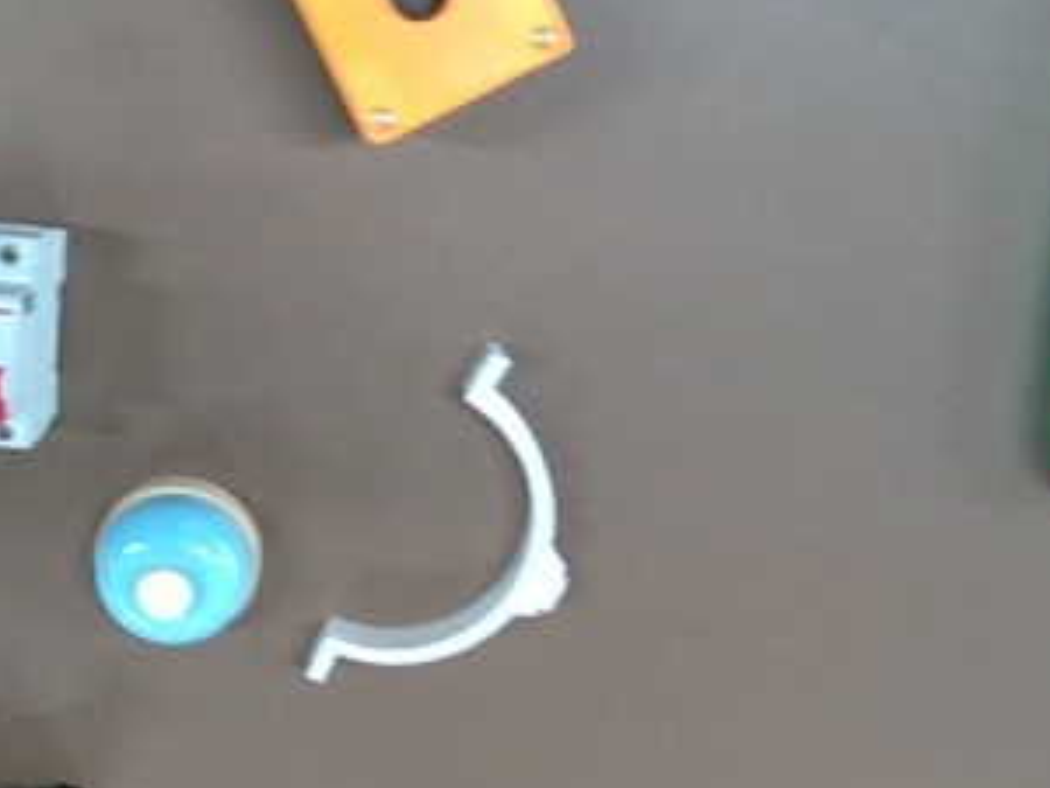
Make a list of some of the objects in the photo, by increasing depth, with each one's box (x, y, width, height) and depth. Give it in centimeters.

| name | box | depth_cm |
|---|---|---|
| blue round button | [94, 476, 168, 168] | 51.0 |
| white curved handle | [304, 343, 263, 340] | 53.3 |

